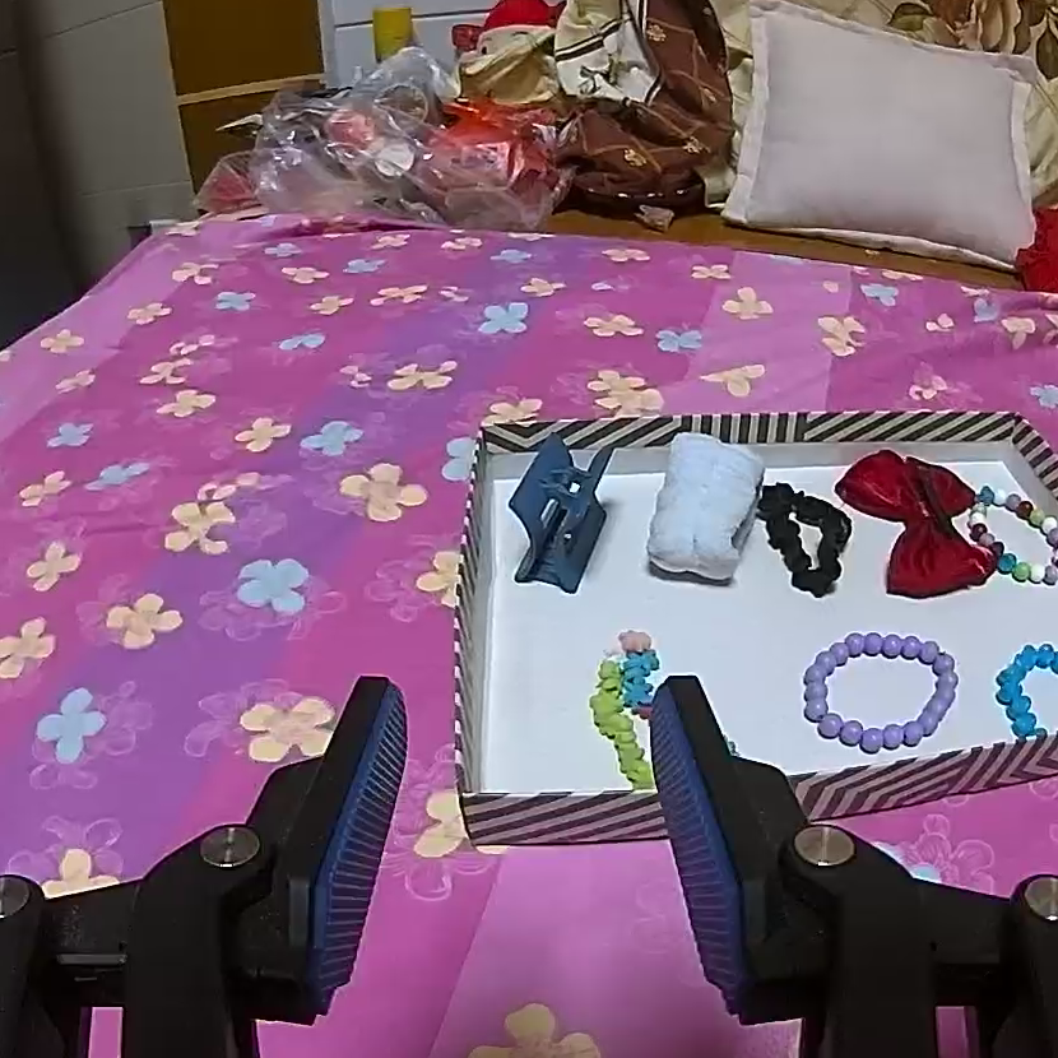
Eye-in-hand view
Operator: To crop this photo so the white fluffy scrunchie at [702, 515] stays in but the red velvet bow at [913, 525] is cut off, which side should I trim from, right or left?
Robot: right
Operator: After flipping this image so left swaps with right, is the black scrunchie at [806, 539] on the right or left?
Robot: left
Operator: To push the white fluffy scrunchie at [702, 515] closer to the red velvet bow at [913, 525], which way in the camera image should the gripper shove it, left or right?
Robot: right
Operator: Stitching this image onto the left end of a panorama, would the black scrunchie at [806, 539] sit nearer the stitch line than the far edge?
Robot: yes
